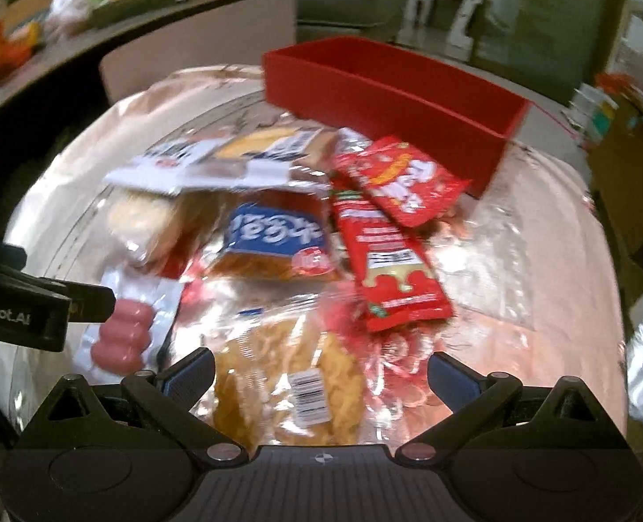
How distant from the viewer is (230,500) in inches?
1.59

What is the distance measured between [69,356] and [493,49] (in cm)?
204.0

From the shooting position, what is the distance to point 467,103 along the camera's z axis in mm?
369

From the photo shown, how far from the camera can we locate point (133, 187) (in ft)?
0.657

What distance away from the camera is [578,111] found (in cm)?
107.5

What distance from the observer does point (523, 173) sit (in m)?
0.317

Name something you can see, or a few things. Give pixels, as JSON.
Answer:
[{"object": "yellow noodle snack", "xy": [289, 394]}]

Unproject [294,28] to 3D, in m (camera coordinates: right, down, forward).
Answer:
(-0.071, -0.603, 0.697)

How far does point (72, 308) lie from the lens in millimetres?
117

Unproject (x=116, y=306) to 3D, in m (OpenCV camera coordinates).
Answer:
(-0.137, 0.029, 0.188)

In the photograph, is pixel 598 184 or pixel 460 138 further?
pixel 598 184

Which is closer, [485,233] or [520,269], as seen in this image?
[520,269]

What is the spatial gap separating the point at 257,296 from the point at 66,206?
23.8cm

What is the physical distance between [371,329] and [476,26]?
1.941 meters

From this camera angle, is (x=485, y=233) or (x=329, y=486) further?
(x=485, y=233)

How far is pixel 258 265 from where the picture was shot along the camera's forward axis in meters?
0.181

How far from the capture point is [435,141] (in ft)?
0.873

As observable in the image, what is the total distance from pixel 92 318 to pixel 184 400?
3.01 inches
